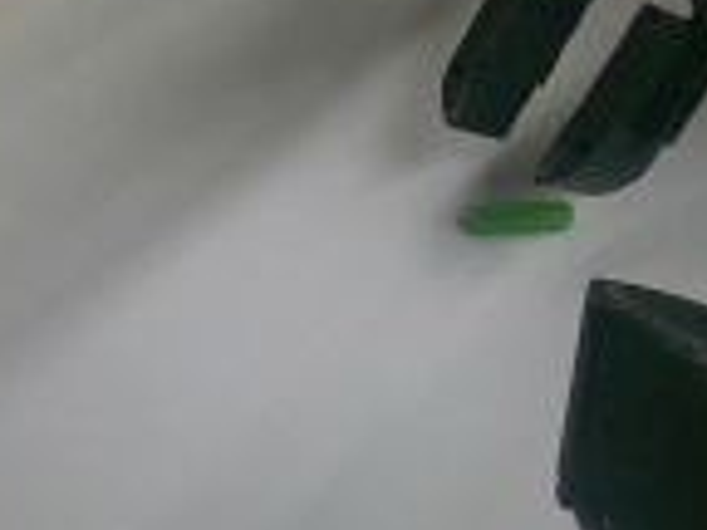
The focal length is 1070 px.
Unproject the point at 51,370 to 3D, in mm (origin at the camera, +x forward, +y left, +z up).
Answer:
(213, 62, -22)

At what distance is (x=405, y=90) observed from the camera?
0.28 metres

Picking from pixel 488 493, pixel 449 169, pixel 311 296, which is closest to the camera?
pixel 488 493

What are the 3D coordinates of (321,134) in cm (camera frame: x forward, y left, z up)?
(26.8, 0.9, 3.2)

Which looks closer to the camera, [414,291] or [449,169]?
[414,291]

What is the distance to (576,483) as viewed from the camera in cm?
10.9

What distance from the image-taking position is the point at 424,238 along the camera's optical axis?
10.01 inches

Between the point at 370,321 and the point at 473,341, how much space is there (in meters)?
0.02

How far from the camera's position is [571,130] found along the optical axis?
23.2 centimetres

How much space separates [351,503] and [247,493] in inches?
0.78

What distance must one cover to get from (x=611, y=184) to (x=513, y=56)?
3.5 cm

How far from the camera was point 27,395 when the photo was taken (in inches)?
8.19

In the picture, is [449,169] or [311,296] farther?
[449,169]

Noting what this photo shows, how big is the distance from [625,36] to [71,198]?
0.12 meters

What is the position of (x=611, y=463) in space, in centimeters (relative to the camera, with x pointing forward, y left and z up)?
(10.2, -2.2, -1.8)

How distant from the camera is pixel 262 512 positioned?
0.670ft

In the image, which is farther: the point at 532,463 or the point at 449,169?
the point at 449,169

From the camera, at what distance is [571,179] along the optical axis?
0.771 feet

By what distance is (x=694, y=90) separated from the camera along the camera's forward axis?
0.23m

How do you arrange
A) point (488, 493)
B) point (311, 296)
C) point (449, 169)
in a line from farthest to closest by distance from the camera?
point (449, 169) > point (311, 296) > point (488, 493)

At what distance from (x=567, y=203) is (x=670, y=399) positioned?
0.554 ft

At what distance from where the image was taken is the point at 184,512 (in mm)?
200

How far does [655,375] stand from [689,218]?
0.19 metres
